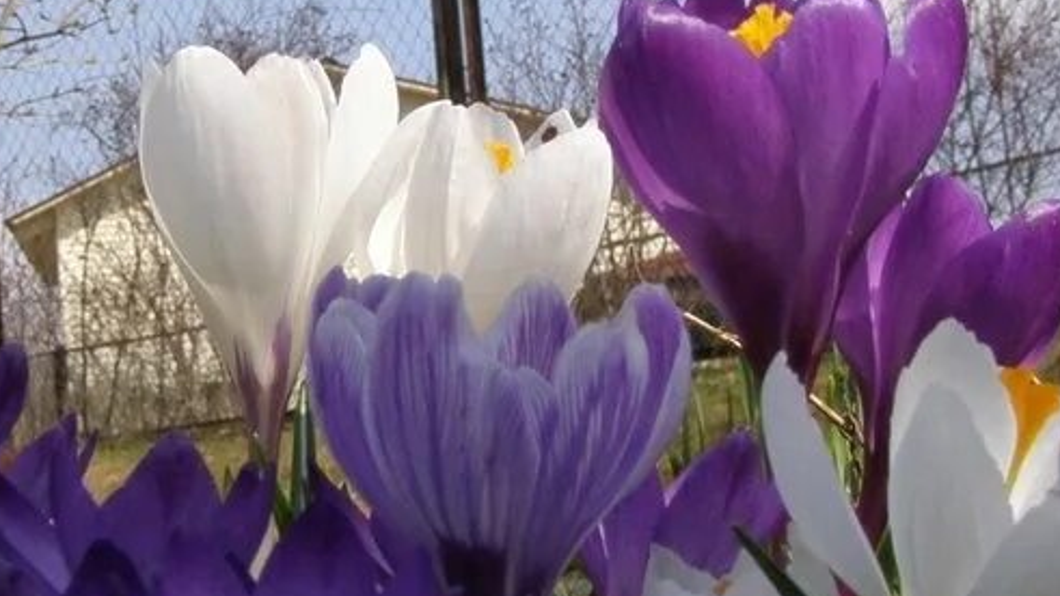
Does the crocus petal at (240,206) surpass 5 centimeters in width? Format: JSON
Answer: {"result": false}
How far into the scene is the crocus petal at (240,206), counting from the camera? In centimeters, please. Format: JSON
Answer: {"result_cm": 51.7}
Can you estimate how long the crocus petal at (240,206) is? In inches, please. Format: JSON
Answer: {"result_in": 2.1}
